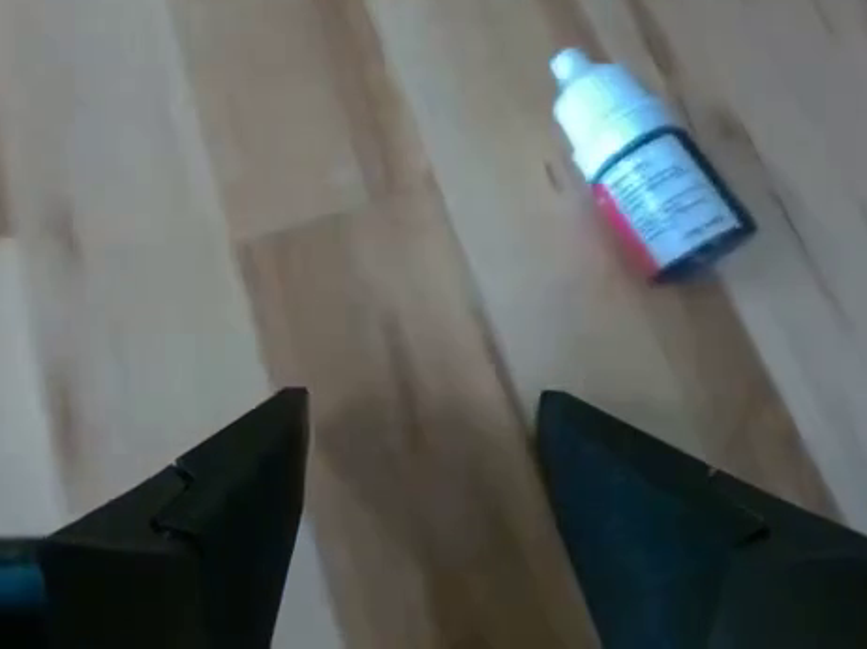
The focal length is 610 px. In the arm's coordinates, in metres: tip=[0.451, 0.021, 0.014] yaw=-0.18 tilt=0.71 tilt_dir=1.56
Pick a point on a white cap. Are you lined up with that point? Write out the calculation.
White cap: pixel (607, 111)
Spot straight below the gripper: (436, 426)
Gap right in the picture ≈ 0.033 m
Gap up in the picture ≈ 0.052 m
Picture right, in the arm's axes = (cos(yaw), sin(yaw)) = (cos(-0.18), sin(-0.18)) = (0.984, -0.179)
Picture up, in the arm's axes = (-sin(yaw), cos(yaw)) = (0.179, 0.984)
Move = gap right × picture right + gap up × picture up = 0.033 × (0.984, -0.179) + 0.052 × (0.179, 0.984) = (0.042, 0.045) m
Goal = tip + move = (0.451, 0.021) + (0.042, 0.045) = (0.493, 0.066) m
Distance to move = √(0.042² + 0.045²) = 0.062 m
Lined up (within 0.02 m)? 0.062 ≥ 0.02, so no
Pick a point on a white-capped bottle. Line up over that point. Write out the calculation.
White-capped bottle: pixel (678, 218)
Spot straight below the gripper: (436, 426)
Gap right in the picture ≈ 0.042 m
Gap up in the picture ≈ 0.030 m
Picture right, in the arm's axes = (cos(yaw), sin(yaw)) = (cos(-0.18), sin(-0.18)) = (0.984, -0.179)
Picture up, in the arm's axes = (-sin(yaw), cos(yaw)) = (0.179, 0.984)
Move = gap right × picture right + gap up × picture up = 0.042 × (0.984, -0.179) + 0.030 × (0.179, 0.984) = (0.047, 0.022) m
Goal = tip + move = (0.451, 0.021) + (0.047, 0.022) = (0.498, 0.043) m
Distance to move = √(0.047² + 0.022²) = 0.052 m
Lined up to begin with (within 0.02 m)? 0.052 ≥ 0.02, so no
